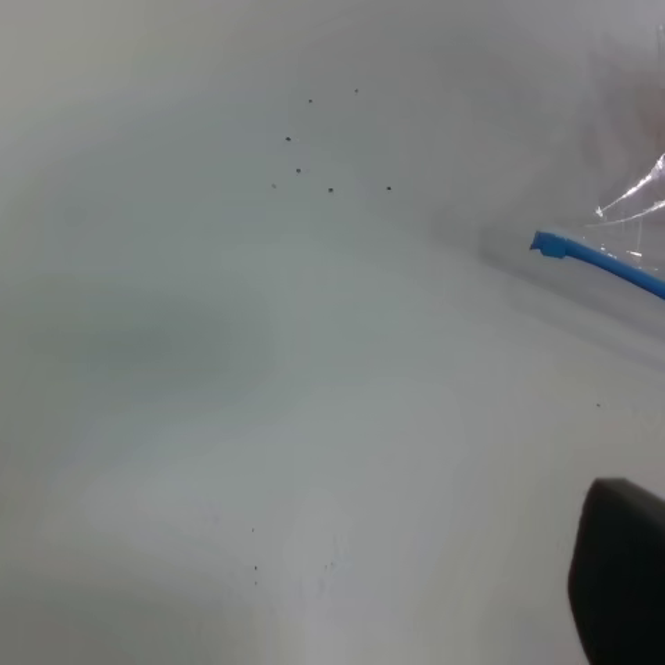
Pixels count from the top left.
tcp to the blue strip at (552, 245) along the approach axis, how far -> 0.340 m.
Can you see if the blue strip at (552, 245) is left of the fingertips? (yes/no) -> No.
